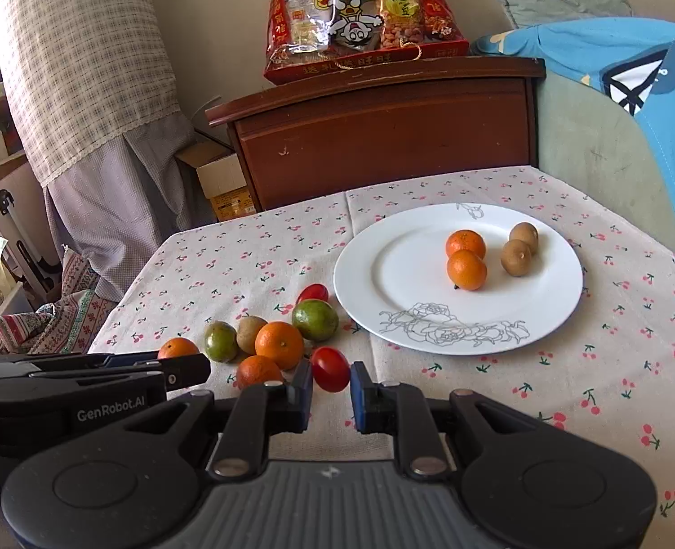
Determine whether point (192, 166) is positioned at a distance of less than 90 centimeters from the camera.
Yes.
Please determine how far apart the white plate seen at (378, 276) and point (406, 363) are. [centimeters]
Around 9 centimeters.
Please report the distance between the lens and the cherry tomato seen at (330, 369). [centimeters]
Around 14 centimeters.
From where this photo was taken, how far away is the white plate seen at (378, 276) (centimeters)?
Around 27 centimeters.
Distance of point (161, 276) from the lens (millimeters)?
Around 380 millimeters.
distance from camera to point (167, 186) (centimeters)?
Around 58 centimeters.
